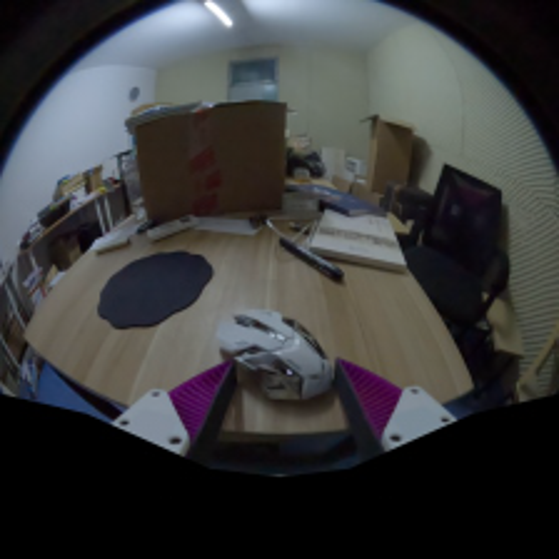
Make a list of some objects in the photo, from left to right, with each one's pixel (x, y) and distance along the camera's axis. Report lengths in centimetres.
1. white book: [123, 230]; 54.0 cm
2. black mouse pad: [148, 290]; 29.9 cm
3. white power strip: [185, 223]; 48.6 cm
4. white book: [203, 223]; 51.8 cm
5. brown cardboard box: [228, 155]; 48.1 cm
6. white computer mouse: [288, 363]; 16.5 cm
7. dark blue book: [330, 198]; 59.8 cm
8. black pen: [330, 270]; 32.2 cm
9. brown cardboard box: [340, 183]; 250.7 cm
10. brown cardboard box: [358, 190]; 222.0 cm
11. white book: [373, 240]; 40.2 cm
12. brown cardboard box: [390, 143]; 154.2 cm

